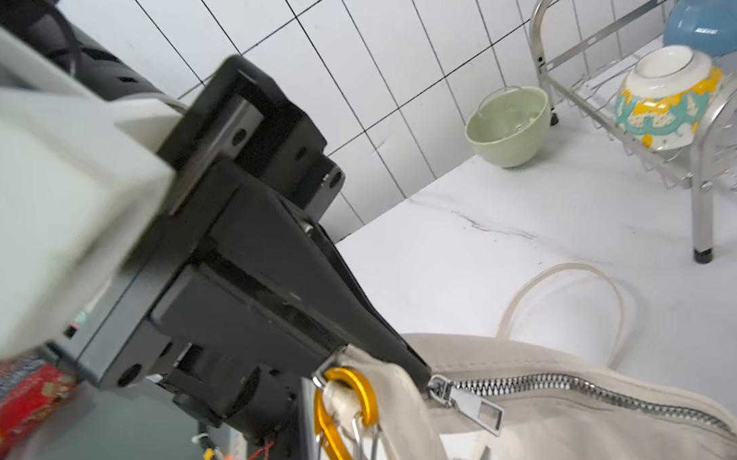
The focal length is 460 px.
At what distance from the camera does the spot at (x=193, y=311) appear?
Estimated at 13.6 cm.
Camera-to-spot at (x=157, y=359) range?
The spot at (x=157, y=359) sits about 14.6 cm away.
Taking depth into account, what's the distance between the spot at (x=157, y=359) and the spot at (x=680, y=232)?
~45.5 cm
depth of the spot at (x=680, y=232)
Around 40.8 cm.
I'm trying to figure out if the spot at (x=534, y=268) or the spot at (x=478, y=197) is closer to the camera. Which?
It's the spot at (x=534, y=268).
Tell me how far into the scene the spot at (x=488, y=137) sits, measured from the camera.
Its depth is about 65.1 cm.
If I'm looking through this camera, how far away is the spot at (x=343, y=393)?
Estimated at 12.7 cm.
